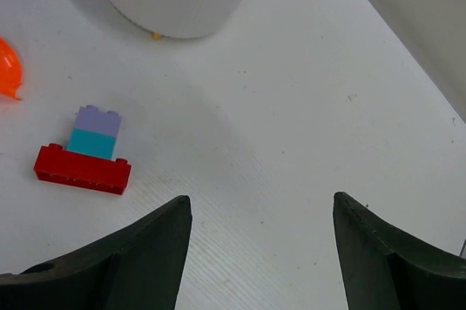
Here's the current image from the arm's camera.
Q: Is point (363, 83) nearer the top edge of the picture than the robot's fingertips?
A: Yep.
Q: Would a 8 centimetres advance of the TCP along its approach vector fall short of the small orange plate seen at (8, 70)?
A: Yep.
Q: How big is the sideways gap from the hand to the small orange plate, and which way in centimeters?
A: Left by 20.4 centimetres.
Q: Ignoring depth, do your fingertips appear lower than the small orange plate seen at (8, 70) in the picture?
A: Yep.
